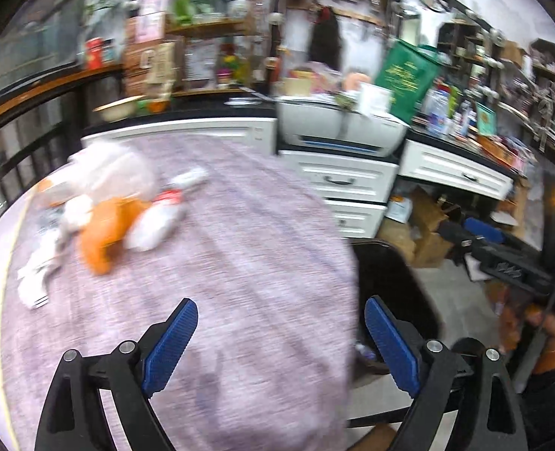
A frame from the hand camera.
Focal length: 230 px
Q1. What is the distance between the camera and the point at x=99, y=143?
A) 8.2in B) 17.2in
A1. A) 8.2in

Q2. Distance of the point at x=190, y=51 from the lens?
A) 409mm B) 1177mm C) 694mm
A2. C) 694mm

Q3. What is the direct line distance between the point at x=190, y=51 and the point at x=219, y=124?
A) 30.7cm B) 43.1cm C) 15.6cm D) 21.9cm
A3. B) 43.1cm

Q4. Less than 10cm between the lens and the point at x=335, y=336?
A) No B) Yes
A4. A) No

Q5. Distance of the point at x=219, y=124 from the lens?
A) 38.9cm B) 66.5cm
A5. B) 66.5cm

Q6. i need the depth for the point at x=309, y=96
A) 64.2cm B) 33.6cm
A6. A) 64.2cm

